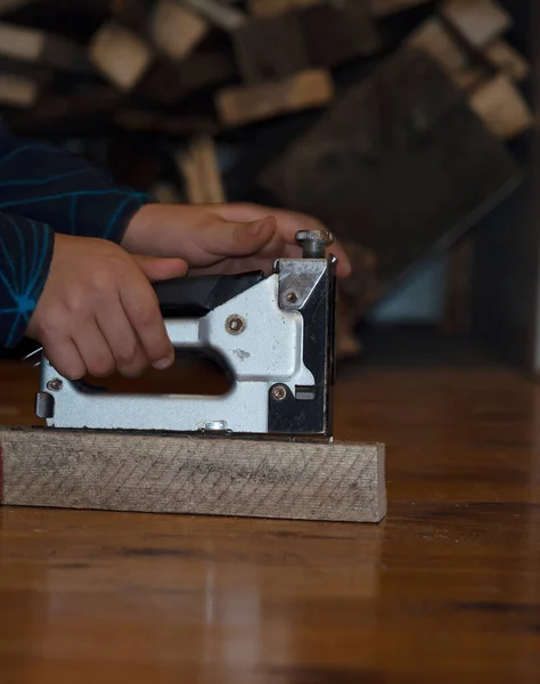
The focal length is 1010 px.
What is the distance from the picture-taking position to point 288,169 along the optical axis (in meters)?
3.01

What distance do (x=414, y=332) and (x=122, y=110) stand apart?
1910 millimetres

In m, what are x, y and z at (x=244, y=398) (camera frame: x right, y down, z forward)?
(-0.03, 0.07, 1.22)

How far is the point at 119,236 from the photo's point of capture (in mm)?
1506

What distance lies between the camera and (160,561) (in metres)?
1.03

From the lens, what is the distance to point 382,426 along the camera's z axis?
204cm

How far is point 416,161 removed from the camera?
3104 mm

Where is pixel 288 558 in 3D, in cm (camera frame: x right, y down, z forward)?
(2, 22, 105)

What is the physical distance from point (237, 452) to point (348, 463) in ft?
0.43

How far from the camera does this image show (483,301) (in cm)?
426

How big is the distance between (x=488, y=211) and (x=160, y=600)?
297 cm

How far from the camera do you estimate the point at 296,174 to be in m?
3.02

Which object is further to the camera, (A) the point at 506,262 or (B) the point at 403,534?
(A) the point at 506,262

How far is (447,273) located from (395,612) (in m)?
3.99

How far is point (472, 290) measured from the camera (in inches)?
182

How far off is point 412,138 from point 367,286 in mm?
469

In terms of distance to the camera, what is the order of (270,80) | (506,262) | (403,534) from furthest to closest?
(506,262)
(270,80)
(403,534)

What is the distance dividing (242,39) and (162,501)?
2030 mm

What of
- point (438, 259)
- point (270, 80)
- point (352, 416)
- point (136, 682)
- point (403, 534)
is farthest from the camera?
point (438, 259)

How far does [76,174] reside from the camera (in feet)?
5.17

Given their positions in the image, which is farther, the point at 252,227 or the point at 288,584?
the point at 252,227

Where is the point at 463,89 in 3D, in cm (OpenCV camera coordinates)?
(59, -77, 310)
